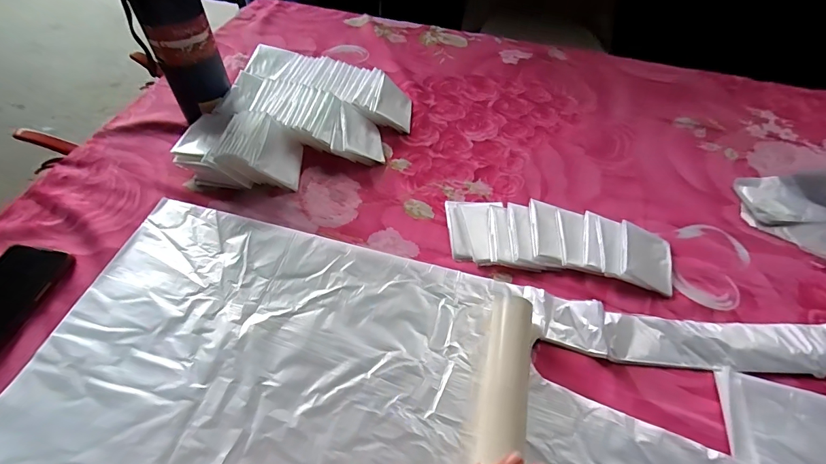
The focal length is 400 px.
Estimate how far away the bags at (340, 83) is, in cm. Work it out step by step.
Edge pixels: (255, 49), (411, 111)
Real span ≈ 27.0 cm
Span in the image = √((411 - 255)² + (111 - 49)²) = 168 px
Depth = focal length × real span / span in the image = 400 × 27.0 / 168 = 64.3 cm
